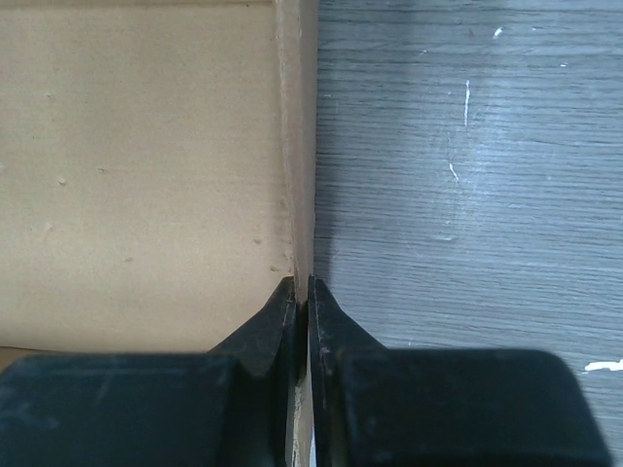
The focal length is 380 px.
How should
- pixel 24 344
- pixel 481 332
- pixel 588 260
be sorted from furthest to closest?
1. pixel 24 344
2. pixel 481 332
3. pixel 588 260

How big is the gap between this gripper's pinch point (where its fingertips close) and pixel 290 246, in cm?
3.0

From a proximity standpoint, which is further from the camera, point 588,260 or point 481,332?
point 481,332

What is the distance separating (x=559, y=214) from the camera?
15.8cm

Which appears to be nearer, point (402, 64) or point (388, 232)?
point (402, 64)

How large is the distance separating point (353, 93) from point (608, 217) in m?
0.116

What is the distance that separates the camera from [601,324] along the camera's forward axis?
0.577ft

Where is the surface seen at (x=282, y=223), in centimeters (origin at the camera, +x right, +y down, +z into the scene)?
(-1.1, -0.7, 17.3)

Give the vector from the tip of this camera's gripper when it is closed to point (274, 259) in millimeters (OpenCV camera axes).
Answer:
(-13, -8, 31)

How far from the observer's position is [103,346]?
219 millimetres

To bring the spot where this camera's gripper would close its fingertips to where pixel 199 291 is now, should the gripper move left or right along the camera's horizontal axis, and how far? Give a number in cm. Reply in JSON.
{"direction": "left", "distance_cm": 5.2}

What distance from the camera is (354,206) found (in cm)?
16.8

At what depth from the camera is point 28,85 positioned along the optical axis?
161 millimetres

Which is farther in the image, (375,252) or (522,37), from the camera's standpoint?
(375,252)

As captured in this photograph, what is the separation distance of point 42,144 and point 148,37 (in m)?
0.073

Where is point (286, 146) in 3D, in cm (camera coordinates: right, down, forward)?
(-0.8, -3.7, 15.6)

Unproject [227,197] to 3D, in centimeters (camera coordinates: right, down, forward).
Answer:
(-3.5, -1.8, 17.1)

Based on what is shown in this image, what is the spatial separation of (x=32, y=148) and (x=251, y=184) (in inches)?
4.07

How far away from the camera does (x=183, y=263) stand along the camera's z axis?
0.618 feet

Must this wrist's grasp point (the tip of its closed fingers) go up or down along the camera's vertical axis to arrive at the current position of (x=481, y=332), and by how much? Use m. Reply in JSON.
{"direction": "down", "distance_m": 0.028}

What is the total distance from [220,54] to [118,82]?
1.80 inches

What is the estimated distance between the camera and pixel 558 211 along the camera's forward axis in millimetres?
157

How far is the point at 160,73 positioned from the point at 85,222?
0.276ft

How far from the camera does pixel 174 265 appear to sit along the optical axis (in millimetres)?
189

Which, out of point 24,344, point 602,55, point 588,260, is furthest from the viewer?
point 24,344

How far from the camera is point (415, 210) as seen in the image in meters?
0.165

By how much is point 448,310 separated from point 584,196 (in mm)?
75
